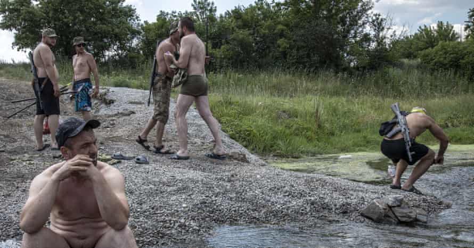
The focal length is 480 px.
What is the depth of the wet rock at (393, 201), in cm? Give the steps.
Opposite edges: (384, 200), (403, 199)
True size ≈ 22.6 cm
Apparent size = √((403 - 384)² + (200 - 199)²) = 19 px
Depth = focal length · true size / apparent size = 480 · 22.6 / 19 = 570.9 cm
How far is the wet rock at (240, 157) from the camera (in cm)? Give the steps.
Opposite edges: (228, 153), (249, 160)
True size ≈ 39.3 cm
Apparent size = √((249 - 228)² + (160 - 153)²) = 22 px
Depth = focal length · true size / apparent size = 480 · 39.3 / 22 = 857.5 cm
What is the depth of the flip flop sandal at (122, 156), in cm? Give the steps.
Opposite edges: (112, 154), (133, 158)
True size ≈ 33.4 cm
Apparent size = √((133 - 112)² + (158 - 154)²) = 21 px
Depth = focal length · true size / apparent size = 480 · 33.4 / 21 = 763.4 cm
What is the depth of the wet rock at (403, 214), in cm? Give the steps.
Opposite edges: (392, 210), (416, 213)
True size ≈ 27.1 cm
Apparent size = √((416 - 392)² + (213 - 210)²) = 24 px
Depth = focal length · true size / apparent size = 480 · 27.1 / 24 = 542.0 cm
